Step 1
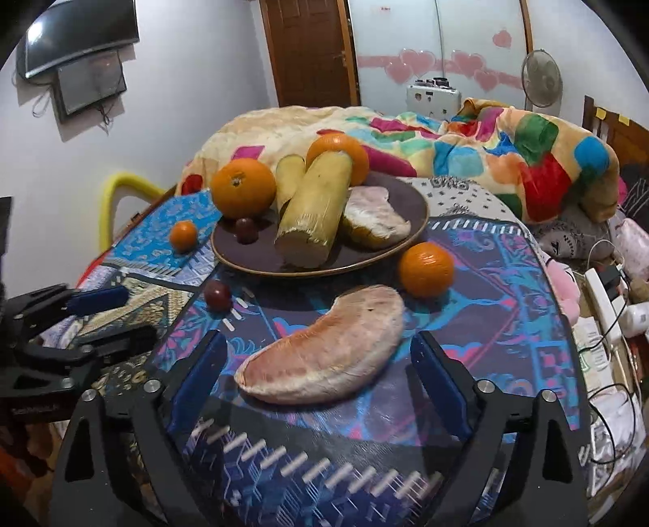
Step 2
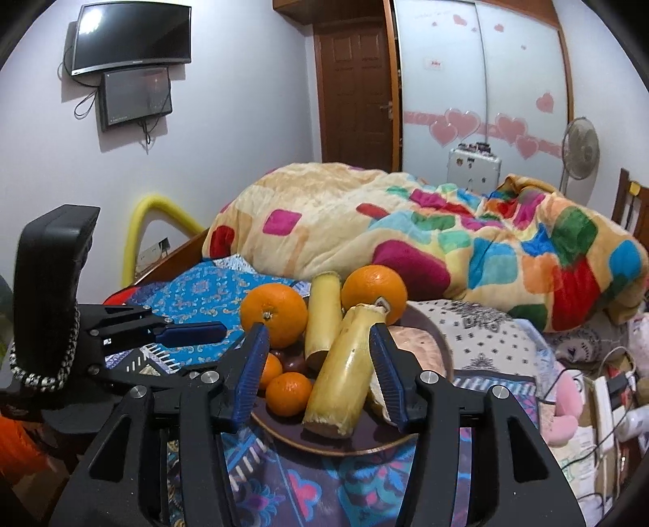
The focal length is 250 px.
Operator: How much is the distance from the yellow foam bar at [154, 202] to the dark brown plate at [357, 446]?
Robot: Roughly 134.5cm in a straight line.
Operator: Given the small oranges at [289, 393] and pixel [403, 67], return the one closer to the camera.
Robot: The small oranges at [289, 393].
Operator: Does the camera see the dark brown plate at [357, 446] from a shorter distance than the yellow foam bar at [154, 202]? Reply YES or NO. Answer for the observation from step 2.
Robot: YES.
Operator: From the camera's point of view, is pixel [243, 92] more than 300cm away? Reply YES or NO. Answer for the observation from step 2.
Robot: NO.
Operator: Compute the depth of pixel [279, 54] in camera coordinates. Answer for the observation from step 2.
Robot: Roughly 165.6cm from the viewpoint.
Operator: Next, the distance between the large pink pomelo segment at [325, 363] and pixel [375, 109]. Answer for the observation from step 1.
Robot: Roughly 209.2cm in a straight line.
